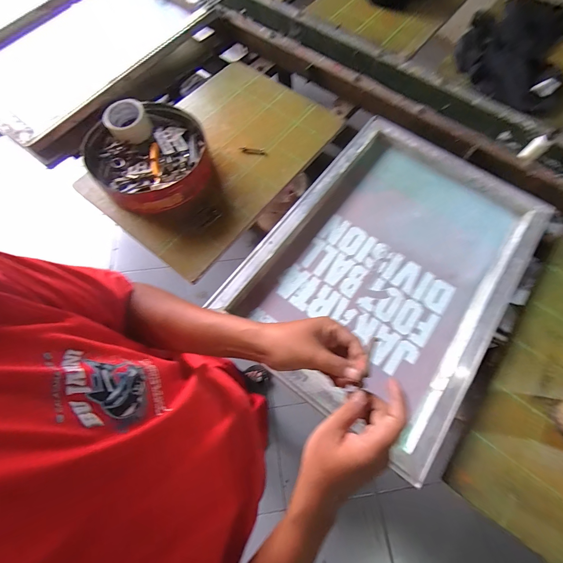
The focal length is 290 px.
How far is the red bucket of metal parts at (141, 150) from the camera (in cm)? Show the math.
Edge pixels: (82, 158), (212, 158)
True size ≈ 29.6 cm
Apparent size = 212 - 82 = 130 px
Depth = focal length * true size / apparent size = 290 * 29.6 / 130 = 66.0 cm
